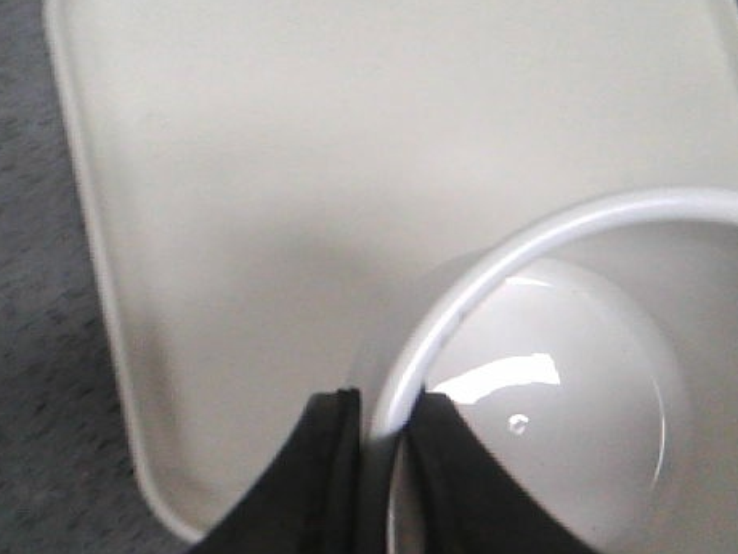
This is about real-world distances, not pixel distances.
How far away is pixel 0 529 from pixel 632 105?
298 millimetres

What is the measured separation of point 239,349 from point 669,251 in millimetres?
167

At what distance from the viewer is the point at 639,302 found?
0.173 metres

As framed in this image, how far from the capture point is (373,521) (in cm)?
10.8

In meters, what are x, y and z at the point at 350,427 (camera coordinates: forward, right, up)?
(0.108, -0.003, -0.021)

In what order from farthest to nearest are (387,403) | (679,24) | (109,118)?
(679,24) > (109,118) > (387,403)

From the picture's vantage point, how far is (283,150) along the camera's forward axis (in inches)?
11.71

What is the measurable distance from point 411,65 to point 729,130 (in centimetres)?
15.8

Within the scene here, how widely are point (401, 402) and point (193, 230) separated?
0.610ft

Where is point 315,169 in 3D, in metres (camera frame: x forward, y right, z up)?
(0.300, -0.021, 0.041)

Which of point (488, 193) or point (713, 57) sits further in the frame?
point (713, 57)

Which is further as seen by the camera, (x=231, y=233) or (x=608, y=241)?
(x=231, y=233)

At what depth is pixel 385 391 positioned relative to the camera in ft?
0.362

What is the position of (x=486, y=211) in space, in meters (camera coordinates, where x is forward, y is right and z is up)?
(0.319, 0.048, 0.027)

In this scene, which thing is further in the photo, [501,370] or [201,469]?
[201,469]

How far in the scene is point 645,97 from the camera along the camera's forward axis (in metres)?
0.357

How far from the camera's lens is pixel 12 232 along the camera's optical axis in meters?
0.262

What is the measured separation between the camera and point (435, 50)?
0.329m

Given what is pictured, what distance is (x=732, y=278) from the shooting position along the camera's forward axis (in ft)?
0.474

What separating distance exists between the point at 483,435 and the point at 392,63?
0.619ft

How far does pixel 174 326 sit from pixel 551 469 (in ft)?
0.470

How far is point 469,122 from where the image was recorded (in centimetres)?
32.6

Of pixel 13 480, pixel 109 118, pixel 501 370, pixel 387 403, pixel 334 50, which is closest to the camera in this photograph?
pixel 387 403
